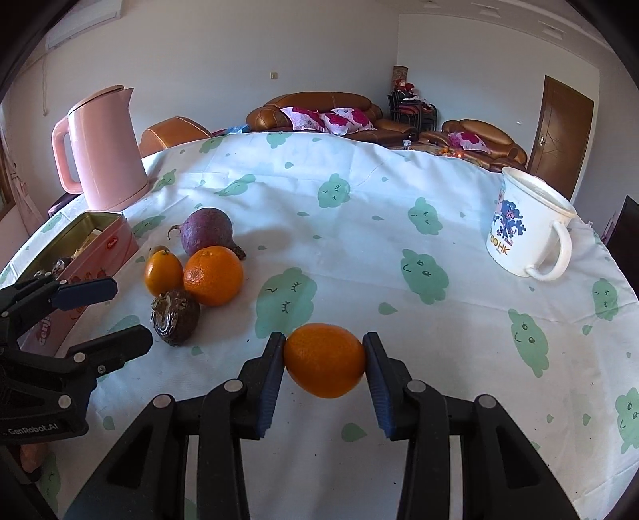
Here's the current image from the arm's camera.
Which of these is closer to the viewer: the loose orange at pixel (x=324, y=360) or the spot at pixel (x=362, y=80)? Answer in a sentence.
Between the loose orange at pixel (x=324, y=360) and the spot at pixel (x=362, y=80), the one closer to the camera is the loose orange at pixel (x=324, y=360).
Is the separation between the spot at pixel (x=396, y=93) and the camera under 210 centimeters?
No
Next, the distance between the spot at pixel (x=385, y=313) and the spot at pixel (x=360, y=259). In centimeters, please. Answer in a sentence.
A straight line from the spot at pixel (x=385, y=313) to the spot at pixel (x=360, y=259) would be 6.2 centimeters long.
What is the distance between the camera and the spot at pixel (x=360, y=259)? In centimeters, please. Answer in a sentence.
In this image, the depth of the spot at pixel (x=360, y=259) is roughly 21.5 centimeters.
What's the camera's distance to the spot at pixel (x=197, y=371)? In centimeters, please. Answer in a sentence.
The spot at pixel (x=197, y=371) lies at roughly 13.4 centimeters from the camera.
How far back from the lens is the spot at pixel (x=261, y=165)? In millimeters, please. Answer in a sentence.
From the lens, the spot at pixel (x=261, y=165) is about 343 millimeters away.
